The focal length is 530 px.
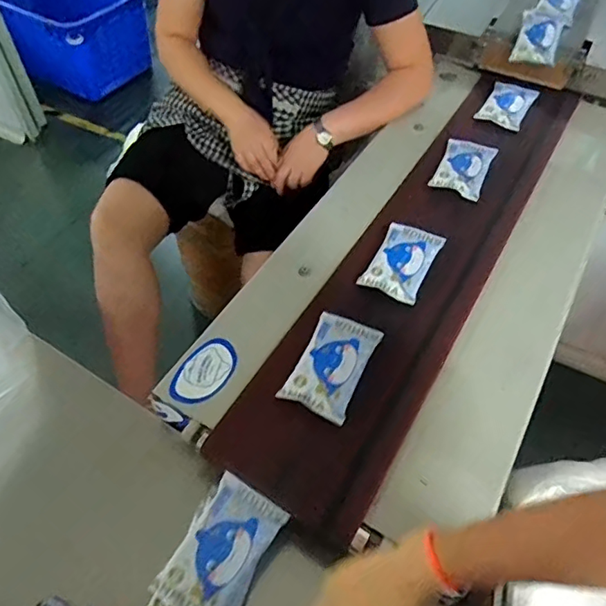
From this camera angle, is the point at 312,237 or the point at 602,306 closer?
the point at 312,237

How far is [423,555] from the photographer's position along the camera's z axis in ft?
1.464

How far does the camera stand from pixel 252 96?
3.593ft

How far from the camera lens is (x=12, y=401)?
723 mm

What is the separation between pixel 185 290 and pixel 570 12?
125.4cm

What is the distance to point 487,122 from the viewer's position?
1.037 metres

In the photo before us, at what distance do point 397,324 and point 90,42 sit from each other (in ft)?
6.461

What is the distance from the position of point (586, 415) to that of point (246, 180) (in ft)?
4.122

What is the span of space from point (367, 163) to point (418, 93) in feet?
0.691

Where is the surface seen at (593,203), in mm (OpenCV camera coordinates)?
(702, -240, 1271)

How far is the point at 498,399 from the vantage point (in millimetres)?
684

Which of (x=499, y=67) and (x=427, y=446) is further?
(x=499, y=67)

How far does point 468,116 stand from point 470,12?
0.384 m

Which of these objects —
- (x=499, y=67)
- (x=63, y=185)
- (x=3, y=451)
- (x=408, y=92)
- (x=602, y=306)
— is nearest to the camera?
(x=3, y=451)

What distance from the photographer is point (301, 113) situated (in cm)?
113.0

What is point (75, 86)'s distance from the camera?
2.179 meters

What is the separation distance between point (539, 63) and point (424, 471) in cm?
89.3

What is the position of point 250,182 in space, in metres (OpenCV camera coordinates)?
(-0.112, -0.258, 1.129)

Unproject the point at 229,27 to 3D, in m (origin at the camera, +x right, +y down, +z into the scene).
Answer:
(-0.144, -0.539, 1.029)

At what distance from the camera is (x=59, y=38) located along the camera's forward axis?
2.069 meters

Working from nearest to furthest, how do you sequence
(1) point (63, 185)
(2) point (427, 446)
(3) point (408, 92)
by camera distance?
(2) point (427, 446), (3) point (408, 92), (1) point (63, 185)

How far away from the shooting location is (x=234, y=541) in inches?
22.31
